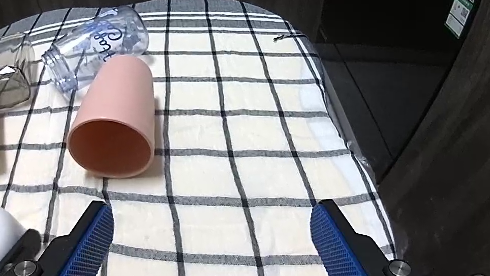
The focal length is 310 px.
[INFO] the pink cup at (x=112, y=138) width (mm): 65
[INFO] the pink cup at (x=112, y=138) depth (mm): 274
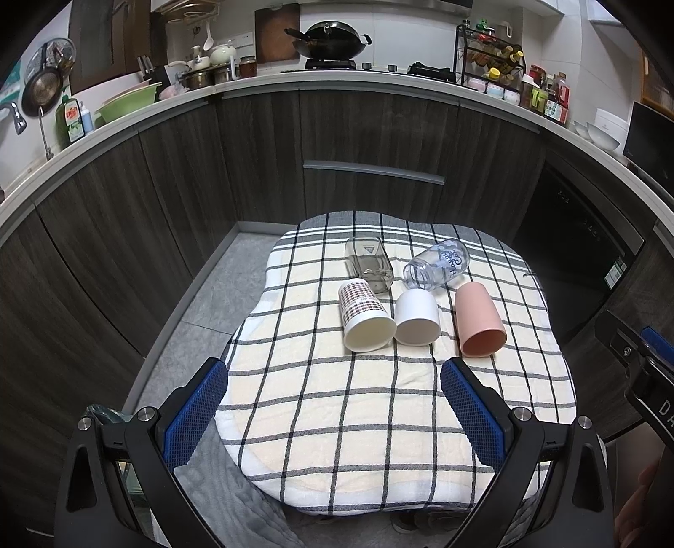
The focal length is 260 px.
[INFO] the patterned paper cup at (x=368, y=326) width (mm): 61
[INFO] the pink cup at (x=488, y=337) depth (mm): 343
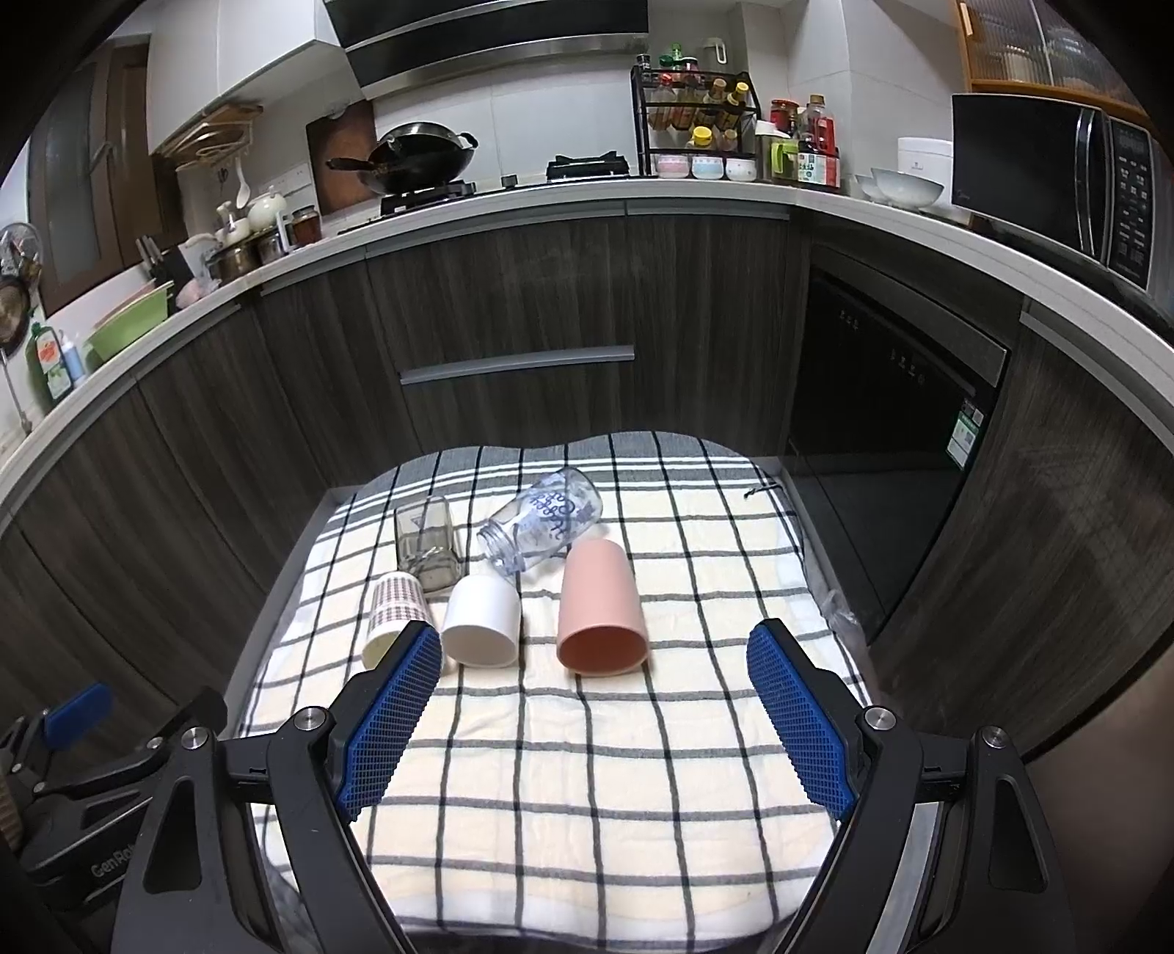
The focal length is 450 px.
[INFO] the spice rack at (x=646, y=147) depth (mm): 1012
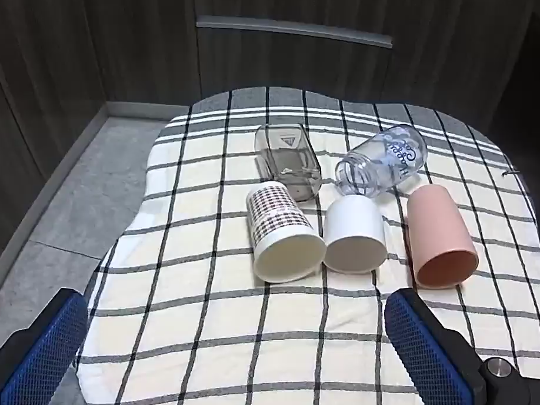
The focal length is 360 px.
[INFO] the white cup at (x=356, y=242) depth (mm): 339
